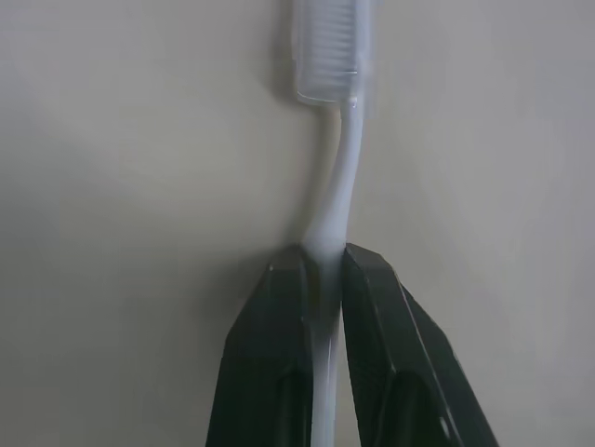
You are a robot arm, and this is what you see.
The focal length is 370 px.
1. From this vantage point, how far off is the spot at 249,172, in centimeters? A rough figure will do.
9 cm.
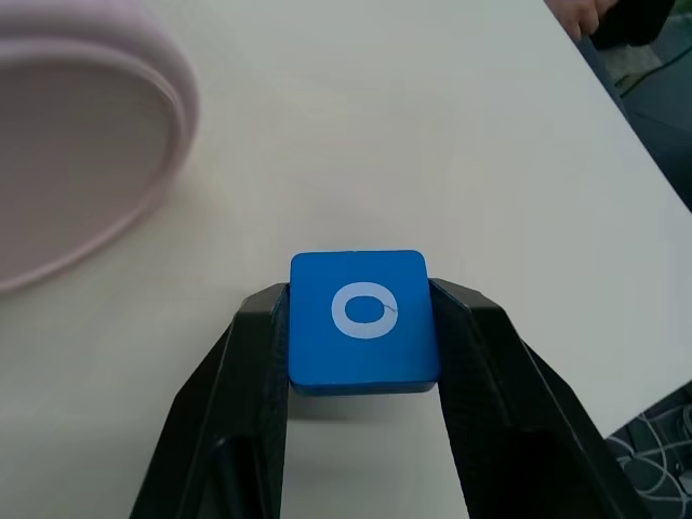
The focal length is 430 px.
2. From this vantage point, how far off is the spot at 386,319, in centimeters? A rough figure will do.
10 cm.
